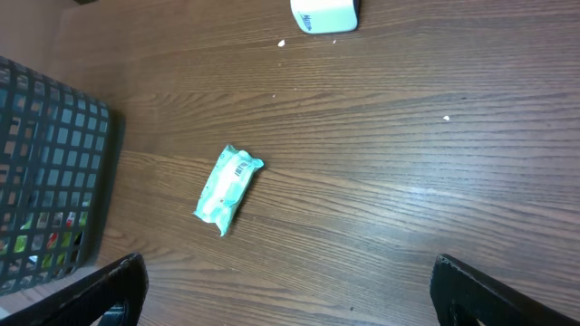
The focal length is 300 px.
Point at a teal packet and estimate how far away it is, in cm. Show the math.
Pixel: (236, 167)
Endpoints: (207, 221), (246, 152)
Apparent span = √((246 - 207)² + (221 - 152)²) = 79 px
True span ≈ 12.2 cm
Distance = focal length × true span / apparent span = 300 × 12.2 / 79 = 46.3 cm
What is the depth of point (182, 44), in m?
0.588
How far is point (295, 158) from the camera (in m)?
0.435
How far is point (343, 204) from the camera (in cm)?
39.4
